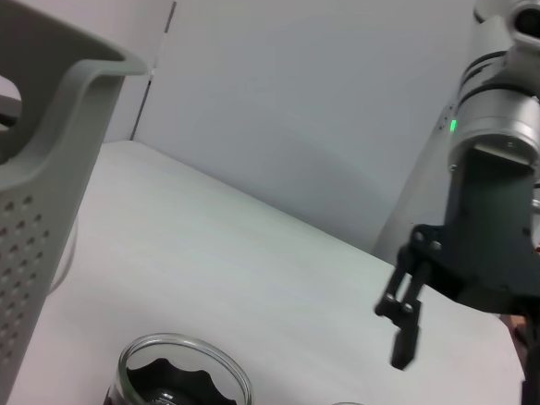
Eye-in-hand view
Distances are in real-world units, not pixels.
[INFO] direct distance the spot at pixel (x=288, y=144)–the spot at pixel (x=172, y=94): 18 cm.
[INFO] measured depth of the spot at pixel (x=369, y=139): 76 cm.
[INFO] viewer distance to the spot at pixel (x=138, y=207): 60 cm.
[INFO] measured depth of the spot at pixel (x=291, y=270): 60 cm.
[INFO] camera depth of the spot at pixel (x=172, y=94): 80 cm.
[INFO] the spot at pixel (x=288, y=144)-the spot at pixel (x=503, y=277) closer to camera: The spot at pixel (x=503, y=277).
